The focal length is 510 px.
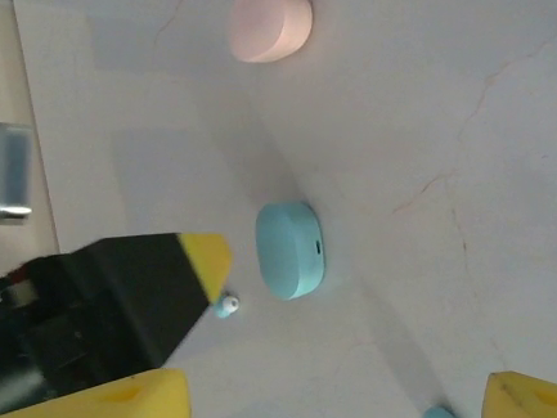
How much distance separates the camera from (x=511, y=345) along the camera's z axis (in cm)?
21.6

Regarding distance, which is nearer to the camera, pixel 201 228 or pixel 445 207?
pixel 445 207

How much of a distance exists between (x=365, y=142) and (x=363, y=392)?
148 millimetres

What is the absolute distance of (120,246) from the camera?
21.8cm

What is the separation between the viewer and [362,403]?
0.975 ft

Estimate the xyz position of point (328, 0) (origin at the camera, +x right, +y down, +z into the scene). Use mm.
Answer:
(28, -116, 279)

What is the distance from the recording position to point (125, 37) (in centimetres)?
49.2

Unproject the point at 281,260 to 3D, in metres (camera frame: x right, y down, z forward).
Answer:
(0.002, 0.031, 0.305)

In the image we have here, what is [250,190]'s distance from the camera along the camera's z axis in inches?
14.21

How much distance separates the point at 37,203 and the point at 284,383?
0.598 metres

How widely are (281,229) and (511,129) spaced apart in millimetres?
144

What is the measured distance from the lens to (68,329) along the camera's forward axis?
0.204 m

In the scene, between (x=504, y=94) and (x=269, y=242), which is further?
(x=269, y=242)

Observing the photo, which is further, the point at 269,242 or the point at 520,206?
the point at 269,242

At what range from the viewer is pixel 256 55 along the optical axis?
0.980 feet

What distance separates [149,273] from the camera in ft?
0.727

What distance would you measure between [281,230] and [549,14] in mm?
179

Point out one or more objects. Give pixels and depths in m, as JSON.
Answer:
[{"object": "pink case", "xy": [270, 21], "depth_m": 0.282}]
